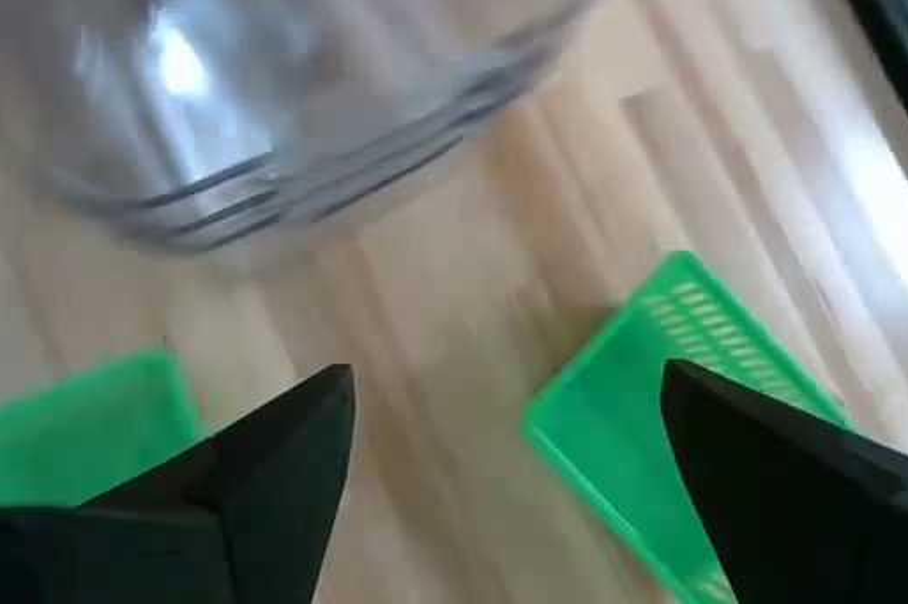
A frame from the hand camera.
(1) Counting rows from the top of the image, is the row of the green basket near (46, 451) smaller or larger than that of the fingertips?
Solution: The row number is larger for the green basket near (46, 451).
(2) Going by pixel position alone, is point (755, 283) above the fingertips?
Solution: Yes.
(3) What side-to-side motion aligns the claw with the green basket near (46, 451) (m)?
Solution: Roughly 0.193 m left.
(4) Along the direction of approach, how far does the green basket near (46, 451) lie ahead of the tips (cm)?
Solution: Roughly 11.4 cm ahead of the tips.
